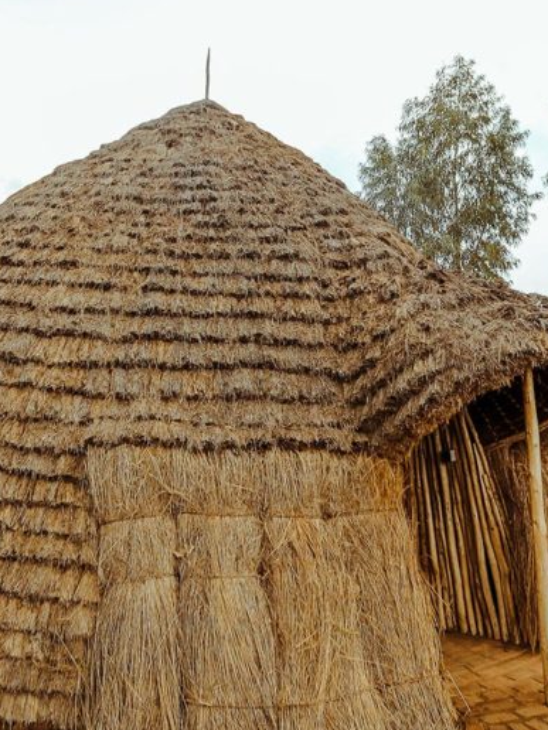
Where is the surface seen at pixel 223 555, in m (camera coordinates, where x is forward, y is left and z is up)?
(4.04, 0.32, -1.06)

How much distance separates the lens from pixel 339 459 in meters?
4.39

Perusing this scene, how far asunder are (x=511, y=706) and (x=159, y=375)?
119 inches

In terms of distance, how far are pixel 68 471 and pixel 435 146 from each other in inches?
514

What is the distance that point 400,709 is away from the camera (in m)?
4.09

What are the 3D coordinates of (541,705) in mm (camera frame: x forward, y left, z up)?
(4773, -1630, -2062)

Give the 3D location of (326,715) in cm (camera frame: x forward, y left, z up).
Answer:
(385, -24, -178)

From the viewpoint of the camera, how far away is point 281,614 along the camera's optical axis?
4004 mm

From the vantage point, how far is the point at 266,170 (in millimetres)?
6093

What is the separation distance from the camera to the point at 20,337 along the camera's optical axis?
4.58 metres

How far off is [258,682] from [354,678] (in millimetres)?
537

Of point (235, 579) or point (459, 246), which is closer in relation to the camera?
point (235, 579)

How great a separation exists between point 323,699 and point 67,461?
1.93m

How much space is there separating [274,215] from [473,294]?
171 centimetres

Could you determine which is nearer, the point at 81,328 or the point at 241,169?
the point at 81,328

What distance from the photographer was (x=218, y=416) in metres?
4.37

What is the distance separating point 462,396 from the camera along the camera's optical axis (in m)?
4.11

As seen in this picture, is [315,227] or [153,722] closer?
[153,722]

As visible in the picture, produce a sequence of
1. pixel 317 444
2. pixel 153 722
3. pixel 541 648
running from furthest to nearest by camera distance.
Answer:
1. pixel 541 648
2. pixel 317 444
3. pixel 153 722

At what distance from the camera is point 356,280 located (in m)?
5.08

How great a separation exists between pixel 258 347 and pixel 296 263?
831 millimetres

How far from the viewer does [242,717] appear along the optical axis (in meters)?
3.76

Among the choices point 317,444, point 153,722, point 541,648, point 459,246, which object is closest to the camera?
point 153,722
